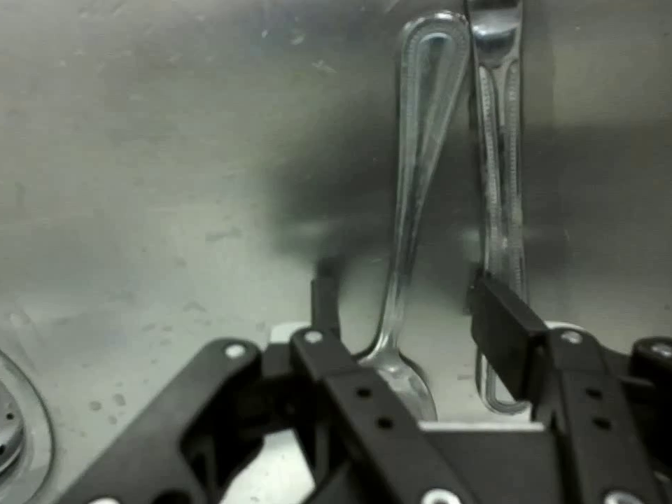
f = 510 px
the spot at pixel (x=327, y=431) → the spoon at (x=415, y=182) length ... 9.1 cm
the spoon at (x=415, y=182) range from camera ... 16.5 cm
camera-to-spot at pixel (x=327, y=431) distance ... 9.8 cm
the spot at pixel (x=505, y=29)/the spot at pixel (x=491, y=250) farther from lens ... The spot at pixel (x=491, y=250)
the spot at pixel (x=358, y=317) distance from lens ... 18.4 cm
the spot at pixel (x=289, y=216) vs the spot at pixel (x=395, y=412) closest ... The spot at pixel (x=395, y=412)
